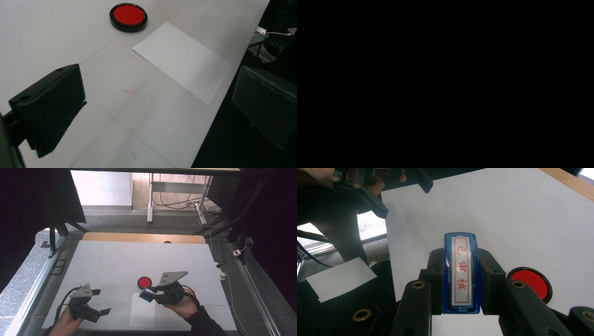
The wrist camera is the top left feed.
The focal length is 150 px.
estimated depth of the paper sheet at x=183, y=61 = 26 centimeters
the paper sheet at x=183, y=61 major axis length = 15 centimeters
